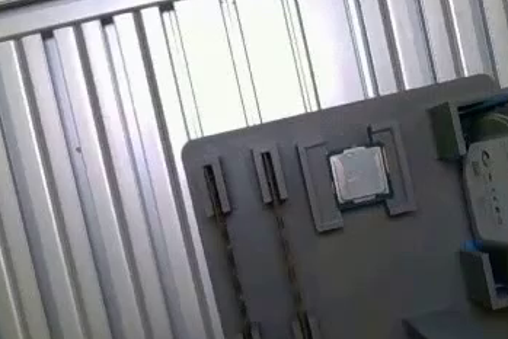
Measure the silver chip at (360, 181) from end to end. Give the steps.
Real span ≈ 3.4 cm
Edge pixels: (354, 147), (364, 201)
Apparent span = √((364 - 354)² + (201 - 147)²) = 55 px
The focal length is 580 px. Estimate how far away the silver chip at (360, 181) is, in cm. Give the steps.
Depth = focal length × real span / apparent span = 580 × 3.4 / 55 = 35.9 cm
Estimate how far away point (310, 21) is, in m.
0.369
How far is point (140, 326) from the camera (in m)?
0.375
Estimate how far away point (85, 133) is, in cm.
37.1
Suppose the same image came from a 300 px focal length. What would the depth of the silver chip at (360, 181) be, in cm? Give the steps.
Depth = focal length × real span / apparent span = 300 × 3.4 / 55 = 18.5 cm
